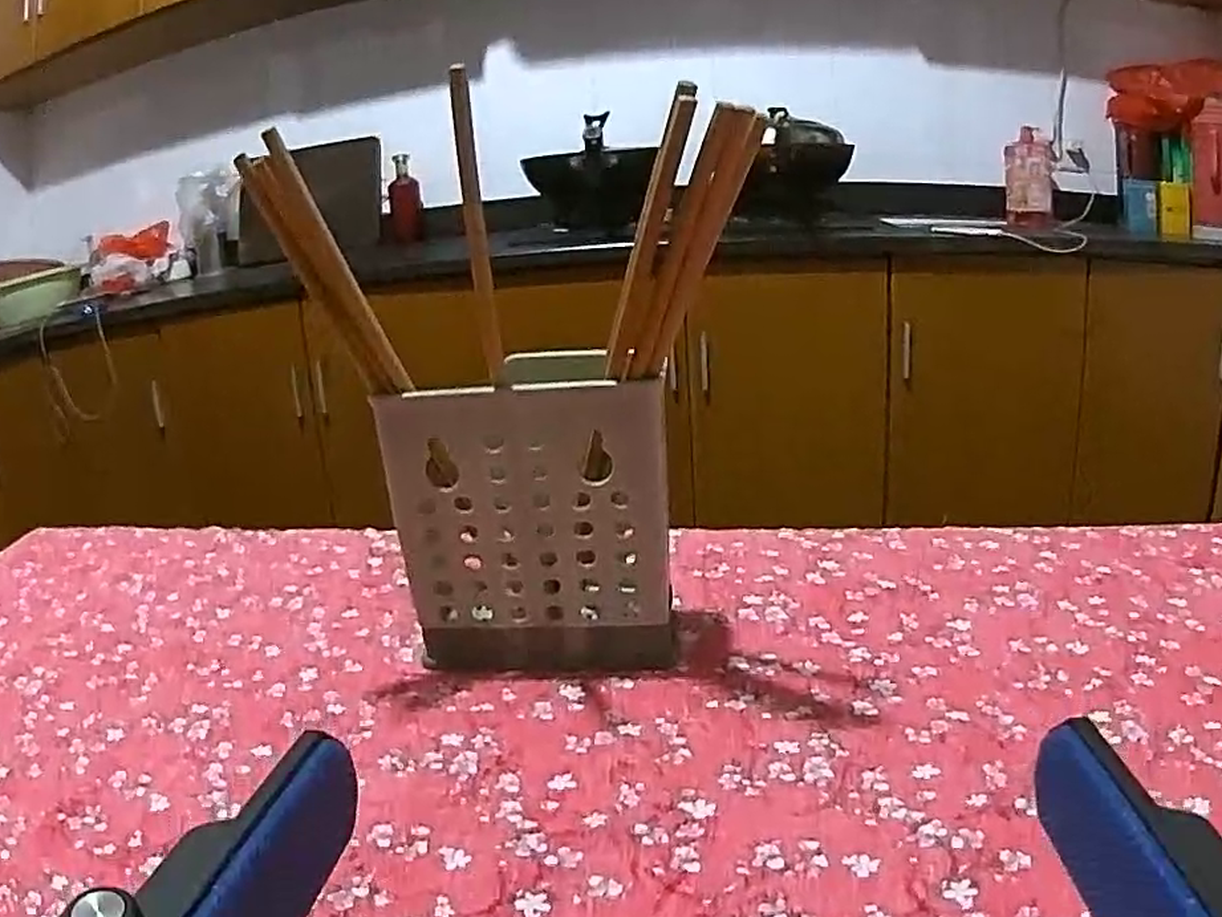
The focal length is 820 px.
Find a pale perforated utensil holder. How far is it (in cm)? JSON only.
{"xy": [534, 565], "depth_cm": 37.7}
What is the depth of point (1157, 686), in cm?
35.1
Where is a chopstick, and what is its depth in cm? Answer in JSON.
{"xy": [636, 284], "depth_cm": 31.5}
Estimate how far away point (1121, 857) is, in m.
0.083
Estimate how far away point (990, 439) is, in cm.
156.7
